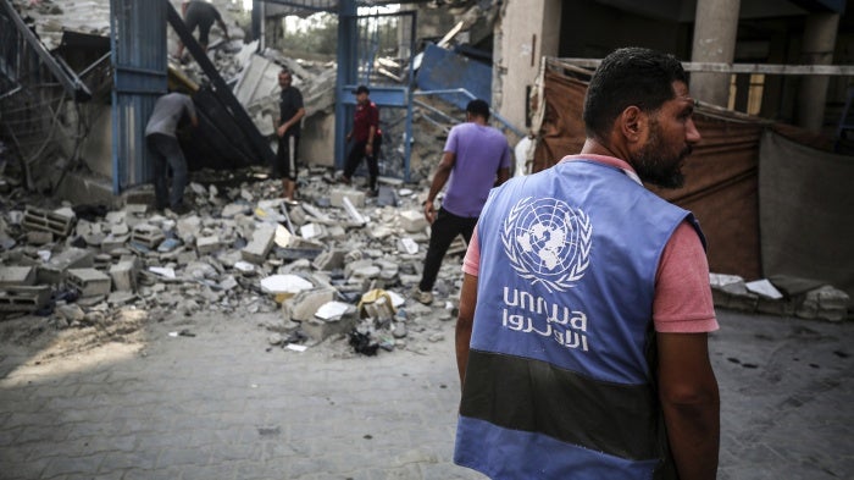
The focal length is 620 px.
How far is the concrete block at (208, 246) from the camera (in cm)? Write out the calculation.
Edge pixels: (195, 242), (221, 242)
True size ≈ 30.3 cm
Apparent size = 221 − 195 = 26 px
Depth = focal length × true size ÷ apparent size = 620 × 30.3 ÷ 26 = 722.5 cm
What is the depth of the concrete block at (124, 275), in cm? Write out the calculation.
Edge pixels: (122, 260), (122, 291)
True size ≈ 29.6 cm
Apparent size = 291 − 260 = 31 px
Depth = focal length × true size ÷ apparent size = 620 × 29.6 ÷ 31 = 592.0 cm
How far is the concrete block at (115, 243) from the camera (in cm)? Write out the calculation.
Edge pixels: (100, 245), (129, 237)
True size ≈ 33.4 cm
Apparent size = √((129 − 100)² + (245 − 237)²) = 30 px
Depth = focal length × true size ÷ apparent size = 620 × 33.4 ÷ 30 = 690.3 cm
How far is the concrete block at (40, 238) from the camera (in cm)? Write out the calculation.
Edge pixels: (26, 236), (54, 238)
True size ≈ 31.7 cm
Apparent size = √((54 − 26)² + (238 − 236)²) = 28 px
Depth = focal length × true size ÷ apparent size = 620 × 31.7 ÷ 28 = 701.9 cm
